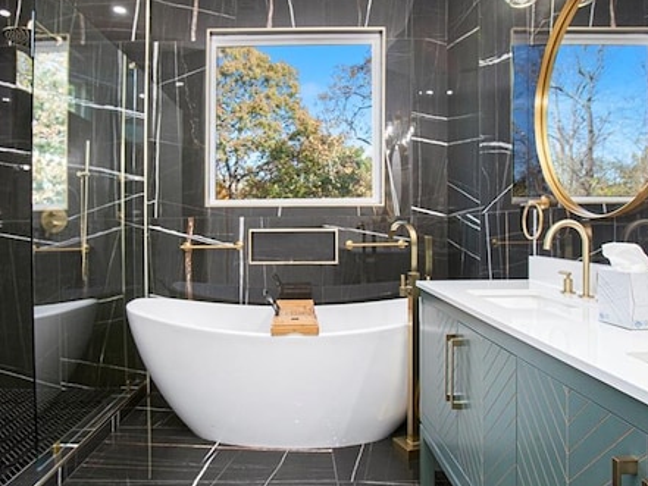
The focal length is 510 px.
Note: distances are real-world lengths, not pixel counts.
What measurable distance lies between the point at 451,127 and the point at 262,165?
1.15m

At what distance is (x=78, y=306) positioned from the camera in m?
2.50

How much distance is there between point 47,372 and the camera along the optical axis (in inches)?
87.7

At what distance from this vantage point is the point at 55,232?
2251 mm

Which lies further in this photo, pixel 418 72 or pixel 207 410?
pixel 418 72

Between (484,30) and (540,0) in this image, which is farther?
(484,30)

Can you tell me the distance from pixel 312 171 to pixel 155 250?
1068 mm

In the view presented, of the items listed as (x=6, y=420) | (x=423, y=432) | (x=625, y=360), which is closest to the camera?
(x=625, y=360)

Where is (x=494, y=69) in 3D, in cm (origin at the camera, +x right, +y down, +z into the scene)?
(81, -83, 249)

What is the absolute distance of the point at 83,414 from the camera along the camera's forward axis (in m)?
2.46

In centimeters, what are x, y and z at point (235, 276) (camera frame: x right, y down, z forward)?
(-53, 20, 304)

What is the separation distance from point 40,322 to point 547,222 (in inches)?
85.8

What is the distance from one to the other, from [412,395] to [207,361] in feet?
3.11

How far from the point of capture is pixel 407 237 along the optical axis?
10.2 feet

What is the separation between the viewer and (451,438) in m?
1.71

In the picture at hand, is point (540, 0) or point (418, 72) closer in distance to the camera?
point (540, 0)

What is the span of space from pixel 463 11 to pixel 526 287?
168cm

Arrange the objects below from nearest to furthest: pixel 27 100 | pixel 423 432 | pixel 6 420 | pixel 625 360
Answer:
1. pixel 625 360
2. pixel 423 432
3. pixel 6 420
4. pixel 27 100

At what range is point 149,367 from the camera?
2.42m

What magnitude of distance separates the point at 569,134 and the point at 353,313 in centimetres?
153

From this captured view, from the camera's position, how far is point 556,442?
103 cm

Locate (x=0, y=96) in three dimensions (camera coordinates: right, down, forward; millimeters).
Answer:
(-1935, -880, 2942)

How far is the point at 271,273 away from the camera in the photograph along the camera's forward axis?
120 inches
